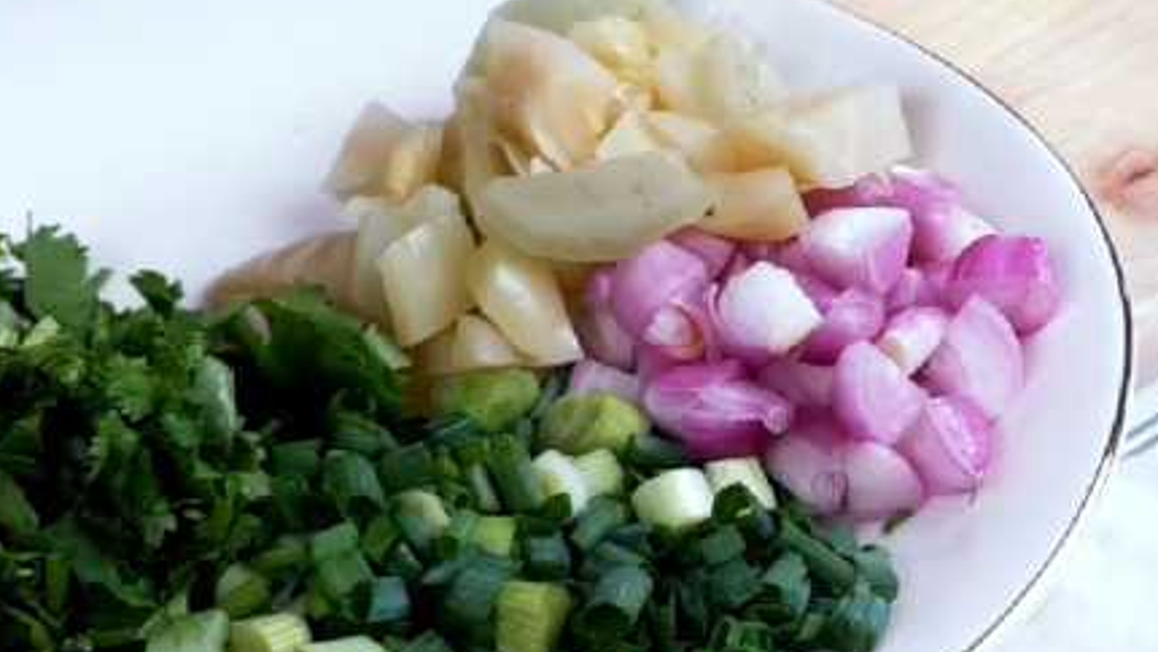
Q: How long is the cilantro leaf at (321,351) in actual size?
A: 1.1 in
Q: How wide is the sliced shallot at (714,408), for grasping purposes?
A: 0.6 in
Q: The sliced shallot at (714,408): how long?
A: 0.9 in
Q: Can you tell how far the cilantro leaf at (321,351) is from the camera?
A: 21.4 in
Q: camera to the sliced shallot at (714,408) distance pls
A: 21.8 in
